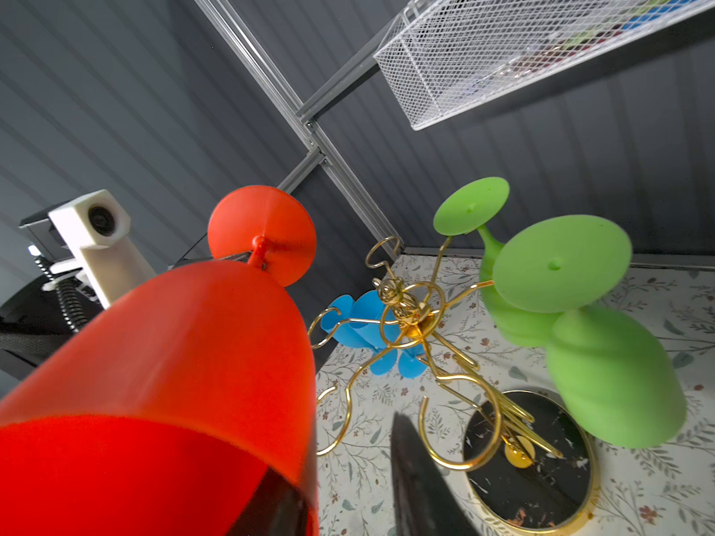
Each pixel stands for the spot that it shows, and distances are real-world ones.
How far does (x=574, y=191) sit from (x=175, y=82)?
805mm

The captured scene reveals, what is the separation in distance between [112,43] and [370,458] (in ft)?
2.930

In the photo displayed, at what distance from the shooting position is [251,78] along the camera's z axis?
28.41 inches

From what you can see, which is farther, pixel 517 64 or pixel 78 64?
pixel 78 64

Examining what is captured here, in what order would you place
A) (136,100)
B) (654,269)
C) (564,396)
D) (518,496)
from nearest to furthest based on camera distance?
(564,396) < (518,496) < (654,269) < (136,100)

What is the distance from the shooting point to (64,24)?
53.5 cm

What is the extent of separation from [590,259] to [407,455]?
17.1 centimetres

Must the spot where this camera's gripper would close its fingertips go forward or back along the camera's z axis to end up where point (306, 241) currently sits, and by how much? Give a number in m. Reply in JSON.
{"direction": "forward", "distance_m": 0.120}

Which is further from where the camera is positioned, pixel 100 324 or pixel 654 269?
pixel 654 269

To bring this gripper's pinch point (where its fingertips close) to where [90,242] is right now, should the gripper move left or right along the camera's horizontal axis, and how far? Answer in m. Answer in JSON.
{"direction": "left", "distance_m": 0.170}

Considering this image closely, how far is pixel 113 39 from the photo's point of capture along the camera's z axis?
57.5cm

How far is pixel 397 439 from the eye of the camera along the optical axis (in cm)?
8.7

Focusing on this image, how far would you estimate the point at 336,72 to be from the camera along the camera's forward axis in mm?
609

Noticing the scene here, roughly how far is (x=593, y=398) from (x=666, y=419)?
0.049 metres

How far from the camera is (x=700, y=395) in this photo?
1.120ft

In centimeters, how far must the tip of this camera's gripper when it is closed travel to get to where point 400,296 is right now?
16.3

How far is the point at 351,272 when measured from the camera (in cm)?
91.5

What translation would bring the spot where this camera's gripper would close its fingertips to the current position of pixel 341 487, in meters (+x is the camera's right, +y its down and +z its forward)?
(-0.027, 0.318, 0.450)

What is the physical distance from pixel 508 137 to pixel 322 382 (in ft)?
2.118

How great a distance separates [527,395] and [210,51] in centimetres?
88.8

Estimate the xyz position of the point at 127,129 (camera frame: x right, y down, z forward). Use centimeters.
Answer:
(-46.9, -26.5, 59.8)

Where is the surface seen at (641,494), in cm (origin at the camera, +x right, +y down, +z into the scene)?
(29.4, 22.0, 32.2)

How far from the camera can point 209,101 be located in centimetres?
67.5

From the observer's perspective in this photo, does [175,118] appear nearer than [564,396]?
No

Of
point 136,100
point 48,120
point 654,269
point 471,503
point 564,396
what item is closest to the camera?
point 564,396

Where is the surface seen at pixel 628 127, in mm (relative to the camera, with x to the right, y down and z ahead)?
(342, -167, 382)

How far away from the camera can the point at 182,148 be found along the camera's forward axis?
2.142 ft
